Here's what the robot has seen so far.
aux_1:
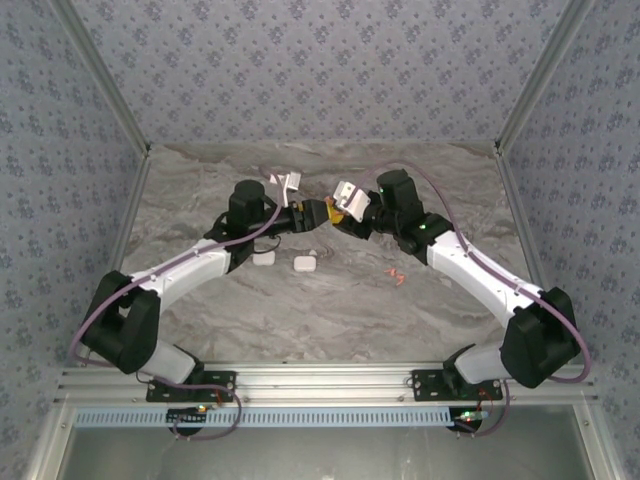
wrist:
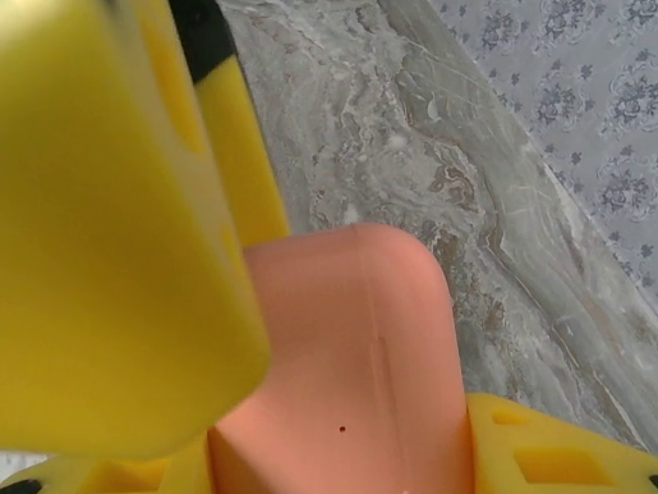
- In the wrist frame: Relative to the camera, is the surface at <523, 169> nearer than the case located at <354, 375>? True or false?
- False.
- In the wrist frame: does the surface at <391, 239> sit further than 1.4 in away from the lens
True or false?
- True.
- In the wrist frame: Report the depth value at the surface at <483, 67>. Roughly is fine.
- 23 in.
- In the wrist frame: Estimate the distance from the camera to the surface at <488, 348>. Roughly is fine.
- 15 in.
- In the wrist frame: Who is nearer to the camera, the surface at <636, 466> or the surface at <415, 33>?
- The surface at <636, 466>.
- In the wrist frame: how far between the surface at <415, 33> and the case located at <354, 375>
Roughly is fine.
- 22 in.
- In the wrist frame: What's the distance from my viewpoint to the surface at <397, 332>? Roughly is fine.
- 3 in.
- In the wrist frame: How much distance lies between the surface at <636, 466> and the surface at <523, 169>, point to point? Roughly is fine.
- 19 in.
